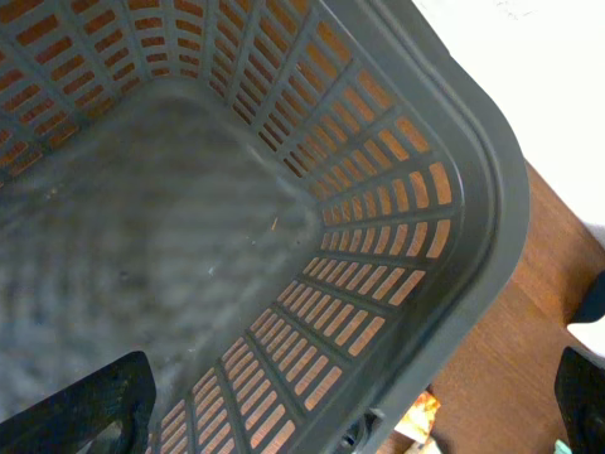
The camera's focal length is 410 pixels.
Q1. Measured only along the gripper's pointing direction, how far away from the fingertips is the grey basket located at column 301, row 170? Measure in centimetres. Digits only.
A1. 31.7

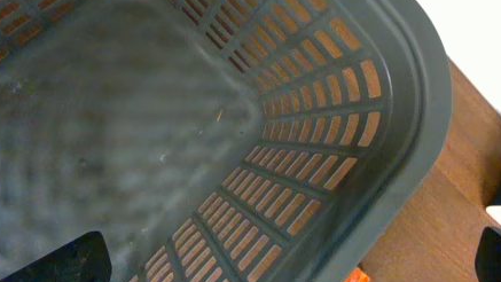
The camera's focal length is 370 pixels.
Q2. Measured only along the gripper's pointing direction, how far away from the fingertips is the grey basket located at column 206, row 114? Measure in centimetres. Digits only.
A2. 31.0

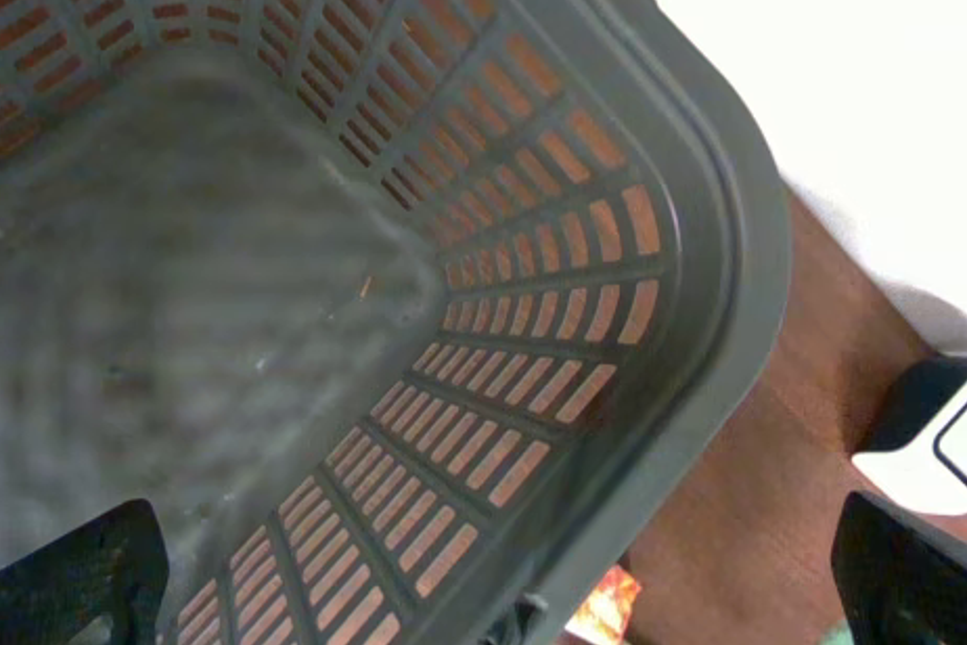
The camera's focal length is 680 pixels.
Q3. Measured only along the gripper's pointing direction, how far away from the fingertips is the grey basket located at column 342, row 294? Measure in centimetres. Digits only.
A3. 30.7

